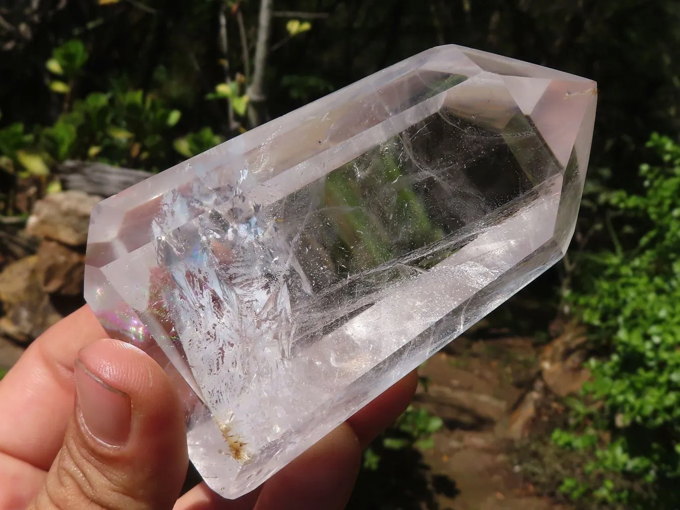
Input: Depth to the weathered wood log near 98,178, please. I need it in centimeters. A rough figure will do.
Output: 234 centimeters
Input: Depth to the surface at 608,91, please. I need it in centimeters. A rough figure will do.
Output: 299 centimeters
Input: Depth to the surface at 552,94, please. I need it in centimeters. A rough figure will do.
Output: 125 centimeters
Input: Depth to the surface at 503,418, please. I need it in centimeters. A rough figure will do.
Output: 270 centimeters
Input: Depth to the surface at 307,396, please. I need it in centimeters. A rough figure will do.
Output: 124 centimeters
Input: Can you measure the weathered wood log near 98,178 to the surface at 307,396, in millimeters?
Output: 1408 millimeters
